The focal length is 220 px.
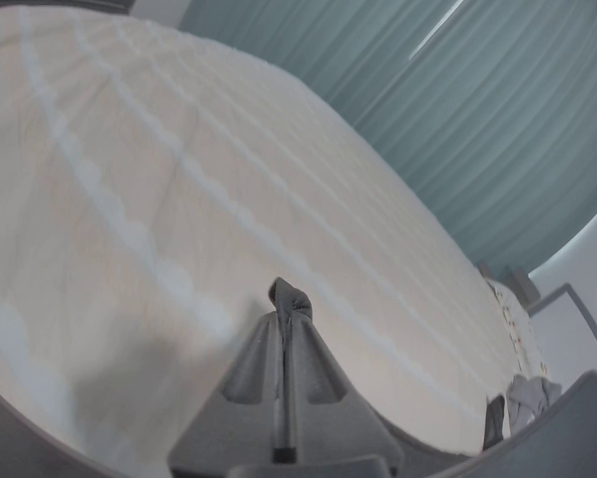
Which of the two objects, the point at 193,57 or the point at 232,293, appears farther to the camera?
the point at 193,57

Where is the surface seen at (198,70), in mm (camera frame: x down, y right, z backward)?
(-258, -155, -262)

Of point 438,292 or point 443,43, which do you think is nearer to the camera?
point 438,292

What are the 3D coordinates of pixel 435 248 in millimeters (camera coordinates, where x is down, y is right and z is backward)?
(35, 377, -566)

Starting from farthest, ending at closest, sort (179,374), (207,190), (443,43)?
(443,43) > (207,190) > (179,374)

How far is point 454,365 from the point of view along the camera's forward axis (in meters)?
0.261

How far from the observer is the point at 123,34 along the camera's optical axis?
0.574 ft

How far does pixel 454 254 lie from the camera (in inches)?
30.28

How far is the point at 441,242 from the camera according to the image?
0.688 metres

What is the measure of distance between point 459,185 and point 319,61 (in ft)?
3.745

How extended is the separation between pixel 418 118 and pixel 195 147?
1.332 metres

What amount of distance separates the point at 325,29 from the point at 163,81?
1.337 meters

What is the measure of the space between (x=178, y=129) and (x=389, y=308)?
0.276 m

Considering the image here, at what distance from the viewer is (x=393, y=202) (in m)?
0.527

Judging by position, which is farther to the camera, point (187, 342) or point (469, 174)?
point (469, 174)

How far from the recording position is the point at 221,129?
0.213 m

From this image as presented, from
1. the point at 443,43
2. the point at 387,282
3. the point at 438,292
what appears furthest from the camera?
the point at 443,43

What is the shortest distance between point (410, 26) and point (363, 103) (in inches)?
21.02

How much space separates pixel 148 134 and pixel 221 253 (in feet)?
0.380

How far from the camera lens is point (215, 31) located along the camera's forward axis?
3.706 feet

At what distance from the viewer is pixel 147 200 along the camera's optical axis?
11.6cm

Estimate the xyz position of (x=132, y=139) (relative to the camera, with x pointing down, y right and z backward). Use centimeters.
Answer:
(-7.0, -12.3, -12.7)

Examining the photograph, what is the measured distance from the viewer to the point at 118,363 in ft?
0.227
